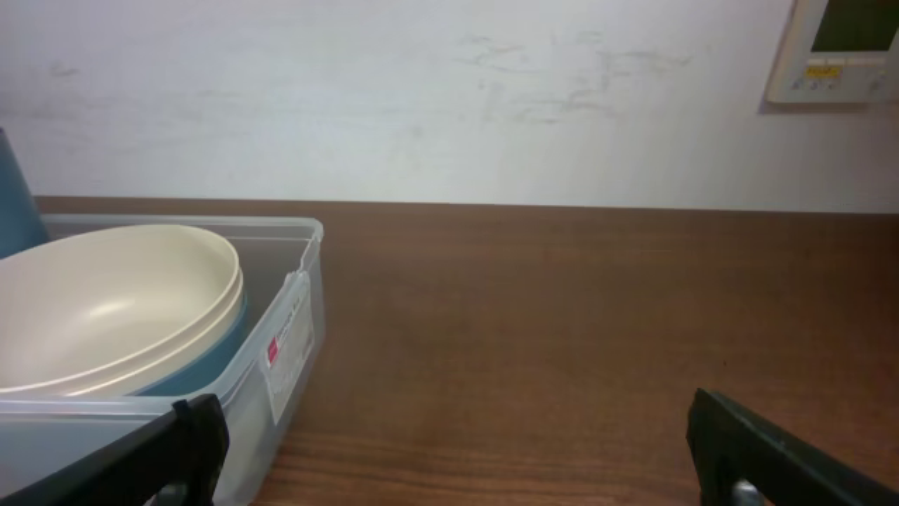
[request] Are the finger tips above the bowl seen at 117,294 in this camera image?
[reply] No.
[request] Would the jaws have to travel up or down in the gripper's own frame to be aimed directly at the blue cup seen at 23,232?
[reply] down
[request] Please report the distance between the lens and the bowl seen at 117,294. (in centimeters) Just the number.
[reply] 34.6
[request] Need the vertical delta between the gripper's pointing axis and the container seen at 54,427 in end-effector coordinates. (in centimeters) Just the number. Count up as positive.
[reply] -8.4
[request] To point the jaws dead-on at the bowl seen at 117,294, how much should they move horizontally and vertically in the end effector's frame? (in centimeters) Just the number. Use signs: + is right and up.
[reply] (-25.3, -10.2)
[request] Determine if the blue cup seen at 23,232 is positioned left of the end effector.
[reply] Yes.
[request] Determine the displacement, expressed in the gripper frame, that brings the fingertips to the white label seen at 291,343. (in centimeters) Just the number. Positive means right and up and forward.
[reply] (-9.8, -10.1, 16.5)
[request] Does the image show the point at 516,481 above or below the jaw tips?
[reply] Below.
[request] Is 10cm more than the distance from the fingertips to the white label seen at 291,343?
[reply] No.
